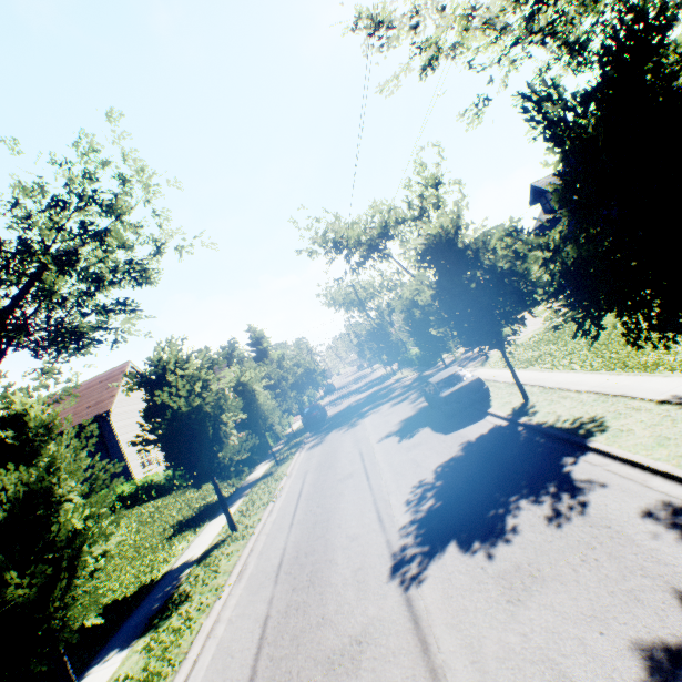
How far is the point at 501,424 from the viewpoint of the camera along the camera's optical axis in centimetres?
1130

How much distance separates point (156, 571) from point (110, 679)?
5.47 m

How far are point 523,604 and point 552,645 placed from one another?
664 millimetres

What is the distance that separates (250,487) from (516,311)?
49.1ft

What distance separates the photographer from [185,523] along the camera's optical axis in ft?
53.8

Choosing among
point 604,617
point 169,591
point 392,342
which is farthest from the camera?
point 392,342

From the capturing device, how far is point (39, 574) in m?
4.73

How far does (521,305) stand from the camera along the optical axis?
36.5 feet

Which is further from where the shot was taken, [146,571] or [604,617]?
[146,571]

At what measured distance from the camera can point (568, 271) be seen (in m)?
5.16

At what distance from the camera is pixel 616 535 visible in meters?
5.08

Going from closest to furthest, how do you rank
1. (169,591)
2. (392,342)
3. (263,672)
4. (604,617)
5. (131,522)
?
(604,617) < (263,672) < (169,591) < (131,522) < (392,342)

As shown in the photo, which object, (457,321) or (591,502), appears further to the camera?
(457,321)

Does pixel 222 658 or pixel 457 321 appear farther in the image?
pixel 457 321

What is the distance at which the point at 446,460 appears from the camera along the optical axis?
34.1 feet

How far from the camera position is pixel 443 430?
43.6 feet

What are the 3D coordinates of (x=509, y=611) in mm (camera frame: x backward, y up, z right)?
(-4633, -3521, 2193)

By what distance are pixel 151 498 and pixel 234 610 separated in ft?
68.3

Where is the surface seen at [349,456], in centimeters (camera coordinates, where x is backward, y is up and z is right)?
(-1570, -511, 40)

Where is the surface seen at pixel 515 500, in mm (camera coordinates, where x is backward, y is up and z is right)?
(-6958, -3123, 3402)

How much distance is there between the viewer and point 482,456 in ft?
31.4

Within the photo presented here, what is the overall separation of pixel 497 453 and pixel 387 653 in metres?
5.89

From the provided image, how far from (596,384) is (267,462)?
18.5m
